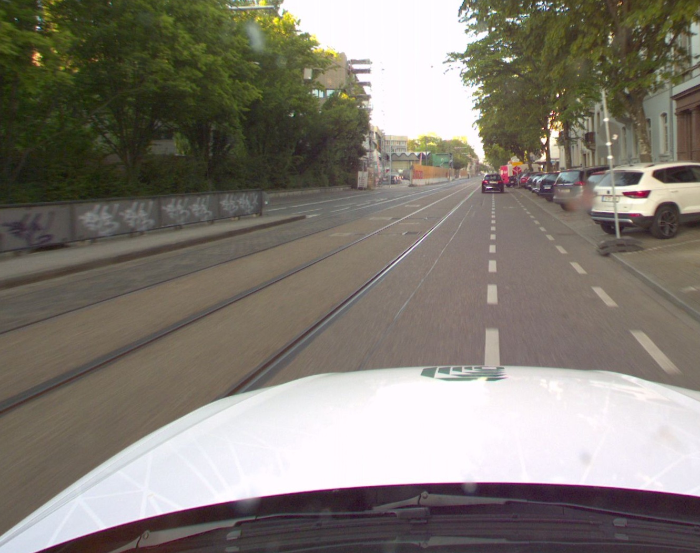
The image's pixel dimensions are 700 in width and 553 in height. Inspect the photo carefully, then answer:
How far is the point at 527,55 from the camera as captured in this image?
13380 millimetres

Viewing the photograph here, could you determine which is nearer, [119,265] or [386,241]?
[119,265]

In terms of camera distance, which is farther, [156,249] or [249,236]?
[249,236]

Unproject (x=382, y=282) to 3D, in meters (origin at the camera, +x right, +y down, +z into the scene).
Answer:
(0.49, 0.06, 7.20)

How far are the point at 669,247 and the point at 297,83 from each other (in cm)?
3362

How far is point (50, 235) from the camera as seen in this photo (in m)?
11.6

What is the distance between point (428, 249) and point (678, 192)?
558cm

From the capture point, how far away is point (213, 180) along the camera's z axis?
1325 inches

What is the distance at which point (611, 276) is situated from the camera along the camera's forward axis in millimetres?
6794

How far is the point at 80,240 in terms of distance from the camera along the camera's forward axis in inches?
483

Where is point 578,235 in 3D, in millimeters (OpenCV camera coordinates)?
(5498, -889, 11565)

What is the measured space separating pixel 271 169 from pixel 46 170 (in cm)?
1632

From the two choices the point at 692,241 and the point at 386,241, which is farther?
the point at 386,241

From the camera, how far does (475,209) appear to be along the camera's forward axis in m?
19.8

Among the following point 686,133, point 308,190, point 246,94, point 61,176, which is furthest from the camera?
point 308,190

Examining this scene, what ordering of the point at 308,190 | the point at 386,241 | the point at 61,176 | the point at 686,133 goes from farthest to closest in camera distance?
the point at 308,190 → the point at 61,176 → the point at 686,133 → the point at 386,241

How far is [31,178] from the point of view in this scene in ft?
78.5

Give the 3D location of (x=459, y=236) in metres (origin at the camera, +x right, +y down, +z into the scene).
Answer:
(2.58, -0.90, 11.75)

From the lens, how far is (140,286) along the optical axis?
7.85 metres

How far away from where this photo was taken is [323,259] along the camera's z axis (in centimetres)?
913

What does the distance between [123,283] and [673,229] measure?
10.5m

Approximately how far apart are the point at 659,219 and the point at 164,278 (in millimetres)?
9267

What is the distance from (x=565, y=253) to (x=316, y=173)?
3974 cm
